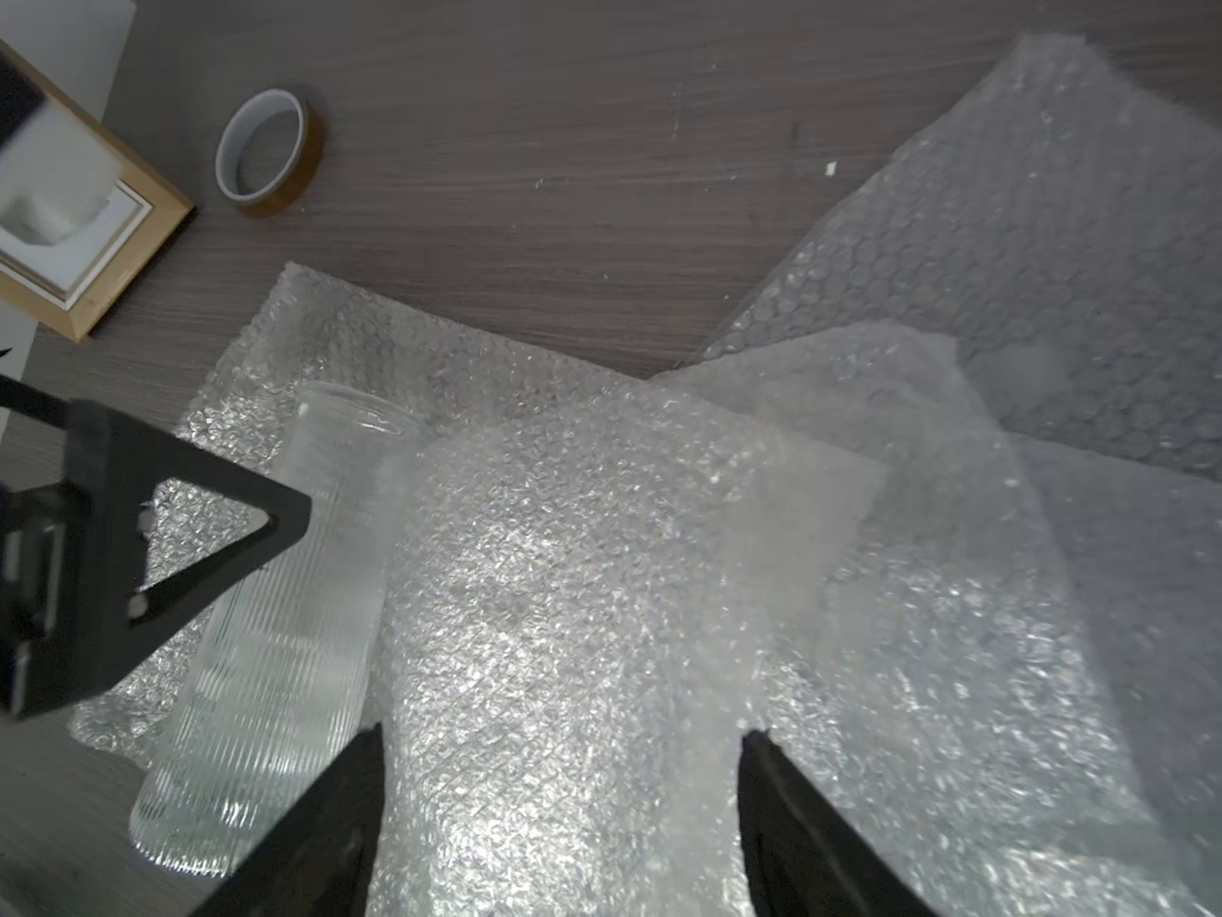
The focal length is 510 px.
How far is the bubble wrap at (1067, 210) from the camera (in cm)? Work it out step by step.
True size ≈ 15.6 cm
Opposite edges: (1015, 431), (1104, 60)
Size in pixels = √((1104 - 1015)² + (431 - 60)²) = 382 px
Distance = focal length · true size / size in pixels = 510 · 15.6 / 382 = 20.8 cm
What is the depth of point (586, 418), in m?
0.266
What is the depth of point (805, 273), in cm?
24.2
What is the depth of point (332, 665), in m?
0.265
